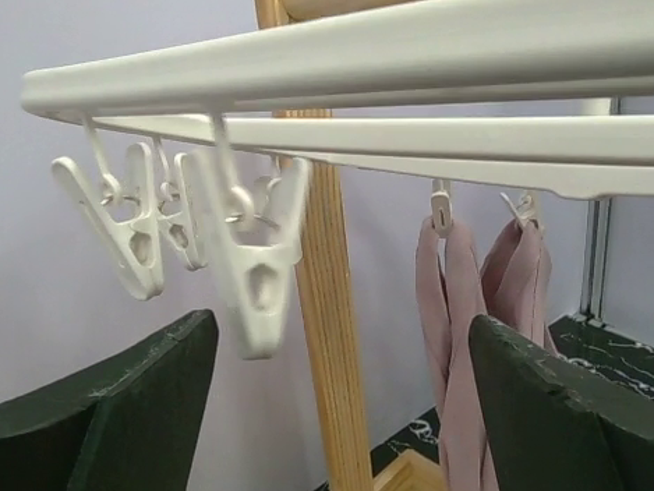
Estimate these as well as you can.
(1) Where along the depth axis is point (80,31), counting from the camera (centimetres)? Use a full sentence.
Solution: The estimated depth of point (80,31) from the camera is 41.0 centimetres.
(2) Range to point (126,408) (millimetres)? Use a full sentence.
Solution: The camera sees point (126,408) at a depth of 90 millimetres.
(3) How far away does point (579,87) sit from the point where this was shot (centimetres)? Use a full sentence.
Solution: Along the camera's viewing axis, point (579,87) is 8.0 centimetres out.
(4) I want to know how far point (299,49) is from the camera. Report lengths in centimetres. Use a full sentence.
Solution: In camera coordinates, point (299,49) has a depth of 10.7 centimetres.
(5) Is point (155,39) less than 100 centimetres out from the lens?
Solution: yes
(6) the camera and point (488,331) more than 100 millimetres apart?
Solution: yes
